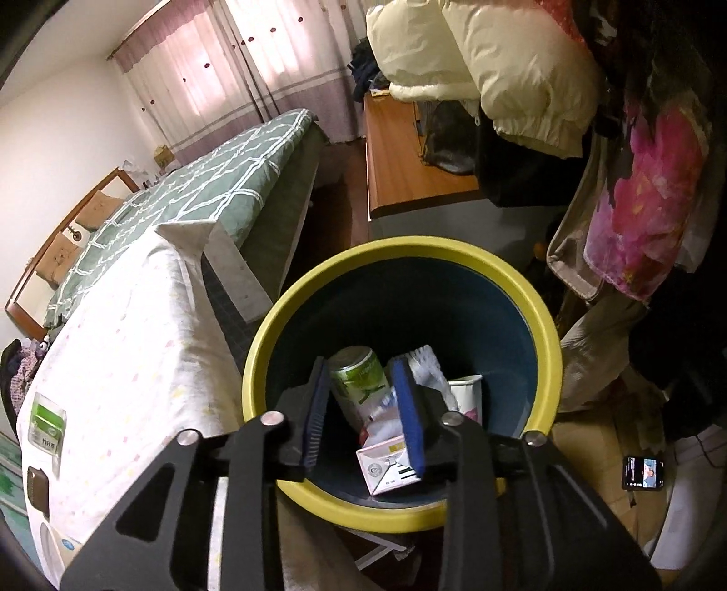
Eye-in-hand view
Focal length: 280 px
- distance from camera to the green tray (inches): not found
- pixel of the green can: (357, 378)
- distance camera to the spot at pixel (537, 137) (inches): 6.1
- the white carton at pixel (386, 468) camera distance (inches): 7.2
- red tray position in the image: no red tray visible
- the wooden desk at pixel (400, 155) distance from the spot at pixel (418, 253) (inches): 21.6
